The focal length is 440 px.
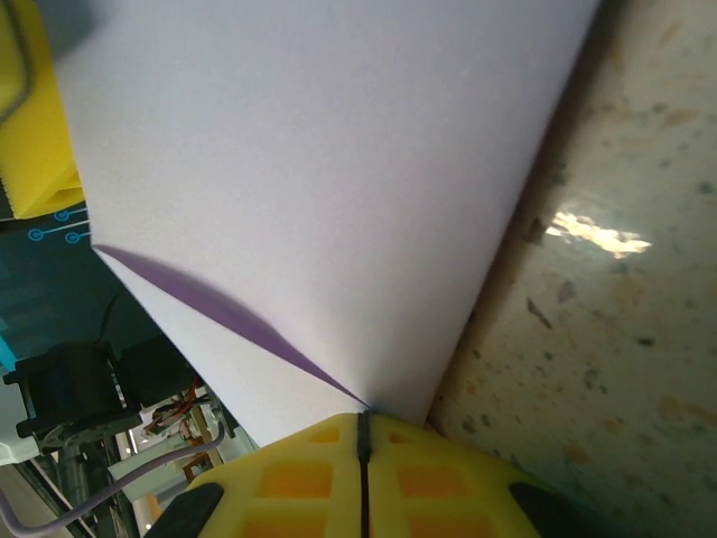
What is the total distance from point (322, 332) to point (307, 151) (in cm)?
3.8

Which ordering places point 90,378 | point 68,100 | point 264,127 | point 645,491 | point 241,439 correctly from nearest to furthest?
1. point 645,491
2. point 264,127
3. point 68,100
4. point 90,378
5. point 241,439

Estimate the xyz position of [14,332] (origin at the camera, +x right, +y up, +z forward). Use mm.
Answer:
(-513, -87, 643)

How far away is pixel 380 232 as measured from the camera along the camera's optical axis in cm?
6.3

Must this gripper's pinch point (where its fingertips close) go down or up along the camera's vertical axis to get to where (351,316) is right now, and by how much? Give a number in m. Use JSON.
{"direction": "up", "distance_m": 0.027}

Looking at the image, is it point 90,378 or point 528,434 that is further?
point 90,378

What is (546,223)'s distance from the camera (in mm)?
47

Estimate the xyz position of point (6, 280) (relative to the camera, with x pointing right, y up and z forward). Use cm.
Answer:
(-49.5, -1.0, 60.7)

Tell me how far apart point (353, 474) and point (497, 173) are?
47 millimetres

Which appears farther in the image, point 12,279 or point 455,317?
point 12,279

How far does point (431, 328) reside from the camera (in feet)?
0.21

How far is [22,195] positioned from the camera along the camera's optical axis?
0.376ft

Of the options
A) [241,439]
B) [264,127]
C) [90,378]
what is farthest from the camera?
[241,439]

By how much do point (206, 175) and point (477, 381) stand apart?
65mm

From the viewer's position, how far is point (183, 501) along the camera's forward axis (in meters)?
0.06

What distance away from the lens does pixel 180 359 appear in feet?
1.42

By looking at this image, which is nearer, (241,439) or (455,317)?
(455,317)

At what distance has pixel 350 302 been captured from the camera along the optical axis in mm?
76

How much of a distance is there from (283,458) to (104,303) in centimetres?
73.7

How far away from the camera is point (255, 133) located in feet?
0.23

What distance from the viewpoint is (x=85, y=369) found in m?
0.39

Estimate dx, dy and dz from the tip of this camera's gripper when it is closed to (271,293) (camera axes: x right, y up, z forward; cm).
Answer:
(-2.1, 3.0, 0.2)

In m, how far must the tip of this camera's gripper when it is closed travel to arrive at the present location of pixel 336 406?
0.01

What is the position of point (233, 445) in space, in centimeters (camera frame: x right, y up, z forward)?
(-13.4, -18.2, 46.3)

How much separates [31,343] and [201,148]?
0.76 m

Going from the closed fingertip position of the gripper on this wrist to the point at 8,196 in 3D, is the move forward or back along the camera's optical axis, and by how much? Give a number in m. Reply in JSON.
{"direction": "forward", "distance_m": 0.024}
